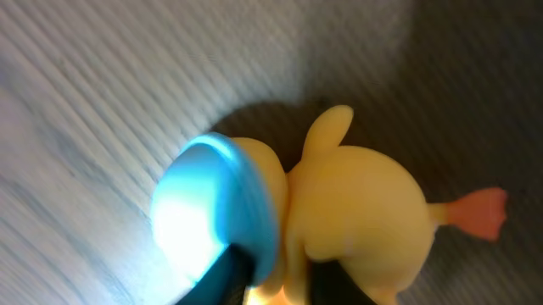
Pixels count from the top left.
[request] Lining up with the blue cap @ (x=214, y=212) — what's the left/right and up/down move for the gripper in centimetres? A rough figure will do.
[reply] 2cm left; 2cm up.
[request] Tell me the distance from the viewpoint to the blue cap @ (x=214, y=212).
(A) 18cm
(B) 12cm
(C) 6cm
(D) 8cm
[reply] D
